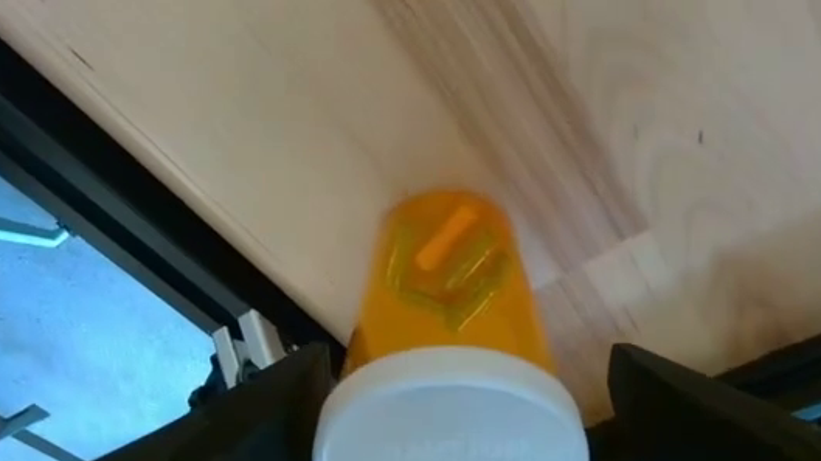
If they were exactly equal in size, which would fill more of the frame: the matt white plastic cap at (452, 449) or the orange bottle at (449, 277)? the matt white plastic cap
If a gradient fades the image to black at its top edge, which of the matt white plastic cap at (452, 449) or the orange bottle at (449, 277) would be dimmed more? the orange bottle
